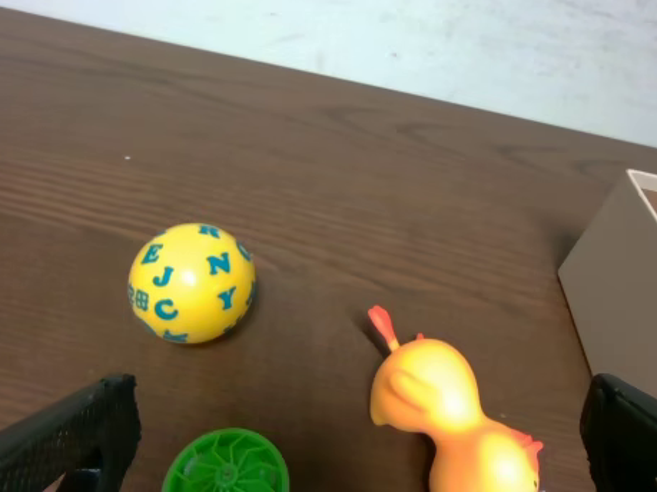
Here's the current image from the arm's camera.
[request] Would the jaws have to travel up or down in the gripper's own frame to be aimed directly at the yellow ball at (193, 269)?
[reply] Down.
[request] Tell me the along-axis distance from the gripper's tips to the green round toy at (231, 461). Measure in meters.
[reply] 0.07m.
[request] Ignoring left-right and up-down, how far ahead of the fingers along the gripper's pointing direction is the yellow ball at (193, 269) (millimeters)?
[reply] 128mm.
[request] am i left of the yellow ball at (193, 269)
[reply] No.
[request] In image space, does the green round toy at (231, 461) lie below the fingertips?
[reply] Yes.
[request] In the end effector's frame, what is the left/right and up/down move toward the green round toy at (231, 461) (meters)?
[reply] Left 0.05m, down 0.10m.
